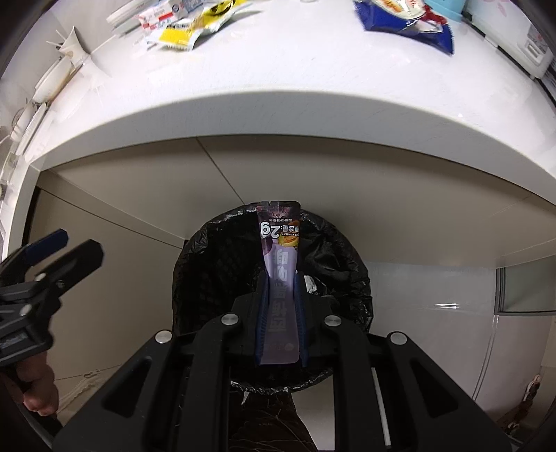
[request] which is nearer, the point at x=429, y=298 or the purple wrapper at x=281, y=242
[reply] the purple wrapper at x=281, y=242
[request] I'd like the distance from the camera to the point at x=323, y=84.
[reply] approximately 9.2cm
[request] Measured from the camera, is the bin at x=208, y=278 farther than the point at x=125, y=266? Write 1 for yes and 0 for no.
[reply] 0
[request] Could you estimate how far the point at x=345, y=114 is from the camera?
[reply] approximately 10.3cm
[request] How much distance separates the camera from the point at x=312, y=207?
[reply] approximately 29.8cm
